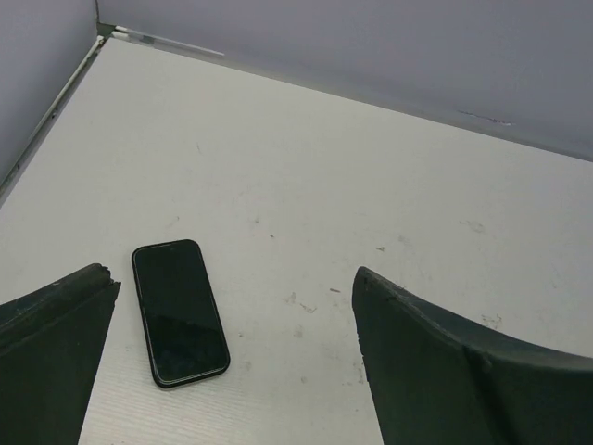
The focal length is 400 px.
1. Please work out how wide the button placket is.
No button placket in view, so I can't say.
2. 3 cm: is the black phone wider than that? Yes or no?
Yes.
